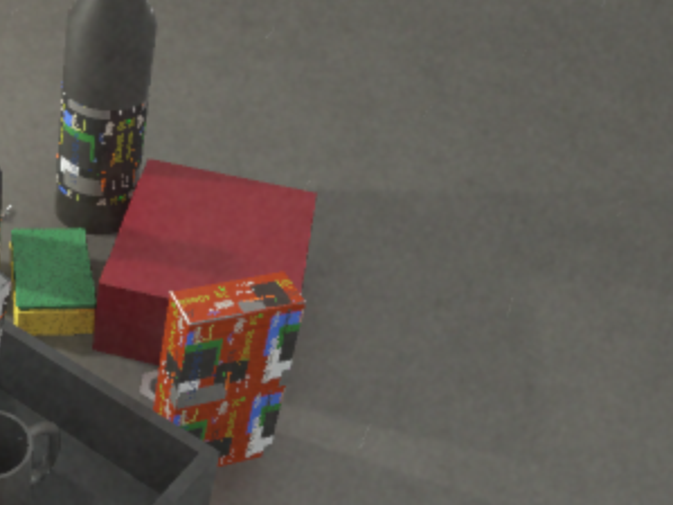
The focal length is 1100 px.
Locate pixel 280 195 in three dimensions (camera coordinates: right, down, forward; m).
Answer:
(-0.056, -0.057, 1.107)

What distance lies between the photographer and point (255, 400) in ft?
2.944

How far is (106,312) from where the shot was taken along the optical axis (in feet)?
3.187

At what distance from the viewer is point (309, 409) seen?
1008 millimetres

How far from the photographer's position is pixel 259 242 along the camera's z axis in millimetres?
1042

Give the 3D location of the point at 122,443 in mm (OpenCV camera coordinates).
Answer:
(-172, 155, 886)

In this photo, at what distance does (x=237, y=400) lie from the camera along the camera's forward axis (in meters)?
0.886

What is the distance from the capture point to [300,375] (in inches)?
40.87

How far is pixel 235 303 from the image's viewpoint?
0.830 m

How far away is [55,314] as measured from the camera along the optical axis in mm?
988

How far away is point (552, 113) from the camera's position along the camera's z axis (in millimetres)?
1514
